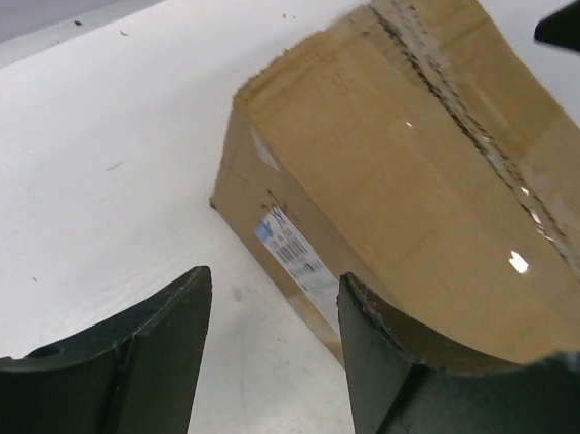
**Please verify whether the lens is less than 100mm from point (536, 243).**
No

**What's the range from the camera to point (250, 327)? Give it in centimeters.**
32.1cm

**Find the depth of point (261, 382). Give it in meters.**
0.313m

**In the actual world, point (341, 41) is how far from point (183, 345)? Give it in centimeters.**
14.3cm

